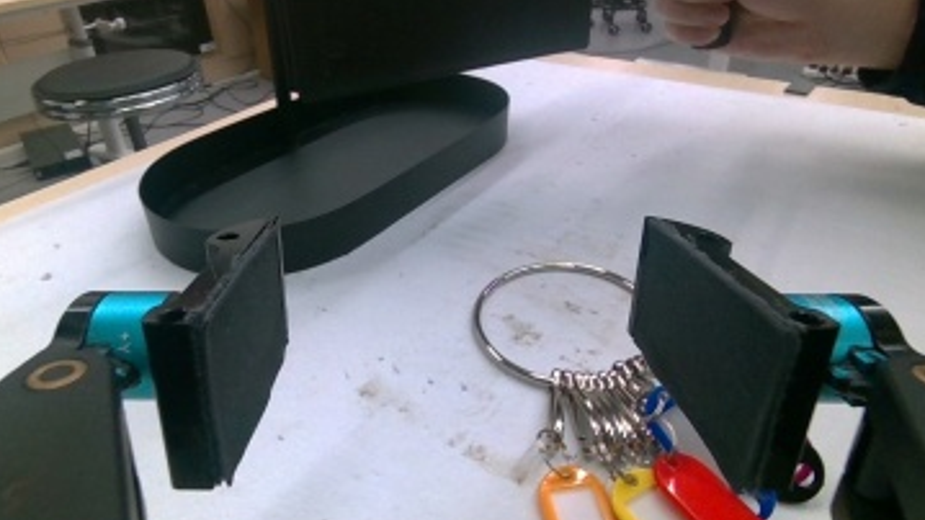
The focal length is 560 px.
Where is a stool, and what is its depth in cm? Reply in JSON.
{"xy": [106, 88], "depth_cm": 102.5}
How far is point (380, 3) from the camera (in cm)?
32.0
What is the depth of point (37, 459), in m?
0.053
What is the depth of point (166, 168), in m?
0.366
